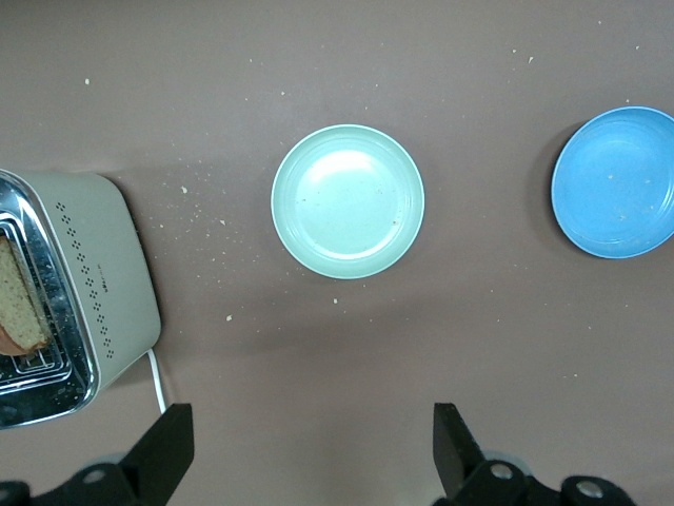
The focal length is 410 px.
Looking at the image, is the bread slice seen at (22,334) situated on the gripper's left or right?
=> left
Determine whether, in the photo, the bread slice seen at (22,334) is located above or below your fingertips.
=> above
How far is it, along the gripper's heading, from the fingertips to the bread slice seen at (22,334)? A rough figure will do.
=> 0.19 metres
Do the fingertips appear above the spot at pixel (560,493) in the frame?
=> yes
